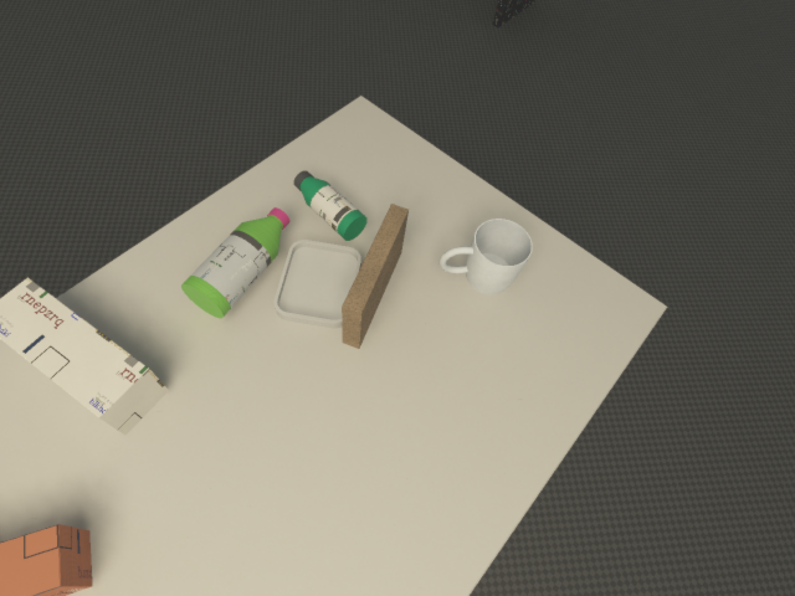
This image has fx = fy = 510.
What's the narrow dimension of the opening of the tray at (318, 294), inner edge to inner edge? 94 mm
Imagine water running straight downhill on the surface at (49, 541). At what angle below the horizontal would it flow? 0 degrees
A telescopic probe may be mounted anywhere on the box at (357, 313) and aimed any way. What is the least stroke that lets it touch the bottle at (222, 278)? 129 mm
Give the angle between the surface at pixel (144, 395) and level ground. 90 degrees
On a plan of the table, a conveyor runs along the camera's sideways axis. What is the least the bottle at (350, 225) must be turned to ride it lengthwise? 46 degrees
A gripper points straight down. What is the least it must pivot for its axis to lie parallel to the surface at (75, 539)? 0 degrees
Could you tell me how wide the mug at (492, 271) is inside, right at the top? 75 mm
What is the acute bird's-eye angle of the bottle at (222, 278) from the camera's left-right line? 60 degrees
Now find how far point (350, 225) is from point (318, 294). 110 mm
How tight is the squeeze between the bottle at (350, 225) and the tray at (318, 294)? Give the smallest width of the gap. 12 mm
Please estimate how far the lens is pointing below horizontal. 60 degrees
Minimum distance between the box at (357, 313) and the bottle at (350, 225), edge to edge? 43 mm
